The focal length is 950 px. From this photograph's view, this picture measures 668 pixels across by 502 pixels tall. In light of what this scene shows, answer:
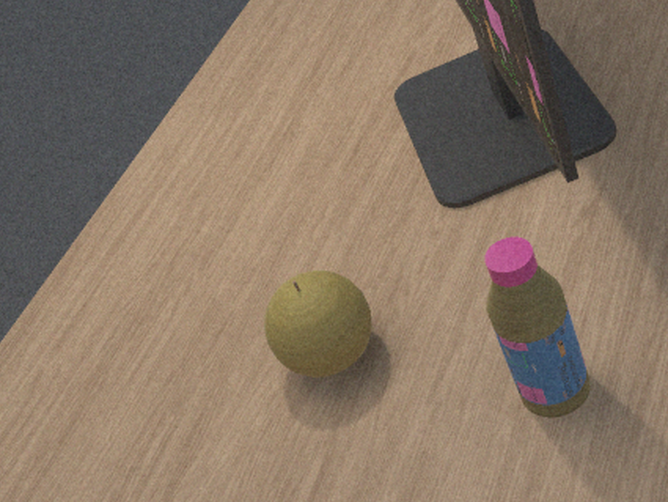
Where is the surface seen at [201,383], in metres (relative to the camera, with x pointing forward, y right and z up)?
(0.803, -0.111, -0.111)

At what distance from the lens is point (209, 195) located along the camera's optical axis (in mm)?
997

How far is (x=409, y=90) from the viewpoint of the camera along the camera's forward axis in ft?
3.217

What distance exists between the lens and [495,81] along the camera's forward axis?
0.866 meters

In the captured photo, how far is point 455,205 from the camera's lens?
83.5 centimetres

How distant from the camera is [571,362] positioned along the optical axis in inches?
24.38

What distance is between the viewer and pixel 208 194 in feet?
3.281

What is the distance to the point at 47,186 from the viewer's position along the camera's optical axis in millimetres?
2624

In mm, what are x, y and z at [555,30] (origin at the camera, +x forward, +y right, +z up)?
(978, 228, 226)

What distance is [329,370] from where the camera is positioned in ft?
2.365

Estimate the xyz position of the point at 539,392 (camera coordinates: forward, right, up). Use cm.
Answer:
(63.1, 13.8, -9.5)

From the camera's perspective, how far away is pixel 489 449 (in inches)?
25.57
